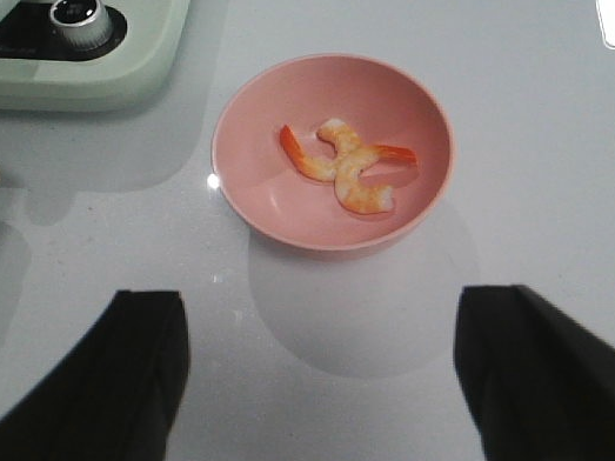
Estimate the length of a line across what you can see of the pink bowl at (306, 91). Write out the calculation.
Real span ≈ 13.2 cm
Edge pixels: (212, 152), (453, 152)
Apparent span = 453 - 212 = 241 px
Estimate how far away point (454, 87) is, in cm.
41.8
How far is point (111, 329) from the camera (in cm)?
9.7
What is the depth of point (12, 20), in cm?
37.9
